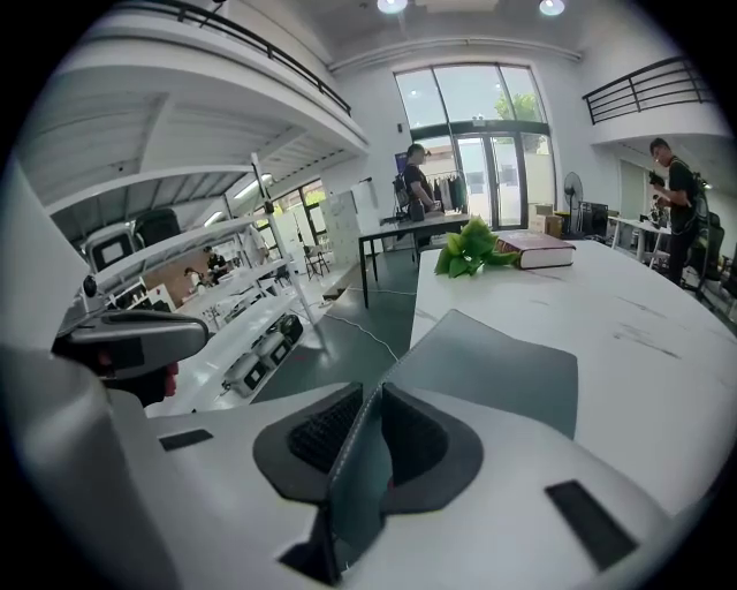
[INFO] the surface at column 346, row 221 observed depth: 389.0 cm
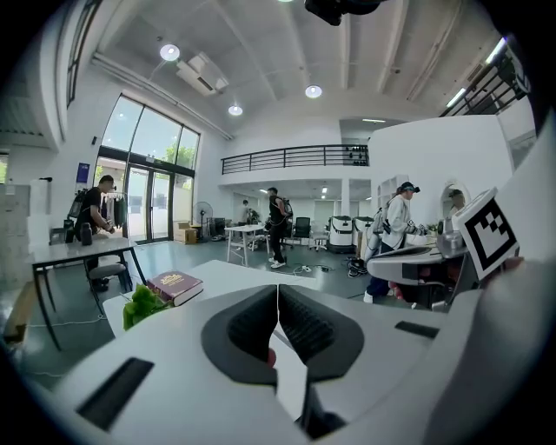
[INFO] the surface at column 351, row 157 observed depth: 396.4 cm
